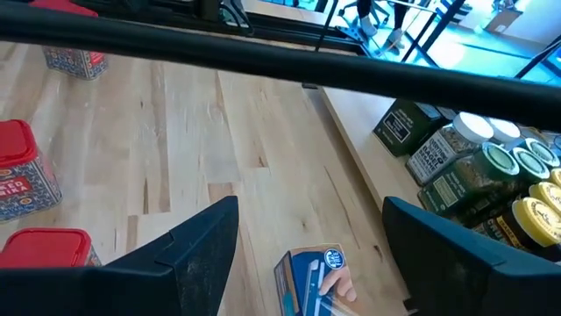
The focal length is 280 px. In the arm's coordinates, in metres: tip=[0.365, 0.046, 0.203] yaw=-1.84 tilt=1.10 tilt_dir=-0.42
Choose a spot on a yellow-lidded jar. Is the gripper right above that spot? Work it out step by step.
Yellow-lidded jar: at (544, 190)
Where the gripper would land: below the image
Offset right in the image ~ 0.285 m
Offset up in the image ~ 0.110 m
Image right, in the arm's axes = (cos(yaw), sin(yaw)) = (cos(-1.84), sin(-1.84)) = (-0.266, -0.964)
Image up, in the arm's axes = (-sin(yaw), cos(yaw)) = (0.964, -0.266)
Move = offset right * image right + offset up * image up = 0.285 * (-0.266, -0.964) + 0.110 * (0.964, -0.266) = (0.030, -0.304) m
Target = tip + move = (0.365, 0.046) + (0.030, -0.304) = (0.395, -0.258) m
Length of the move = sqrt(0.030**2 + (-0.304)**2) = 0.305 m
Lined up (within 0.02 m)? 0.305 >= 0.02, so no
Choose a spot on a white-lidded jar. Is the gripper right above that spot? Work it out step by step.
White-lidded jar: at (460, 136)
Where the gripper would land: below the image
Offset right in the image ~ 0.231 m
Offset up in the image ~ 0.186 m
Image right, in the arm's axes = (cos(yaw), sin(yaw)) = (cos(-1.84), sin(-1.84)) = (-0.266, -0.964)
Image up, in the arm's axes = (-sin(yaw), cos(yaw)) = (0.964, -0.266)
Move = offset right * image right + offset up * image up = 0.231 * (-0.266, -0.964) + 0.186 * (0.964, -0.266) = (0.118, -0.272) m
Target = tip + move = (0.365, 0.046) + (0.118, -0.272) = (0.483, -0.226) m
Length of the move = sqrt(0.118**2 + (-0.272)**2) = 0.296 m
Lined up (within 0.02 m)? 0.296 >= 0.02, so no
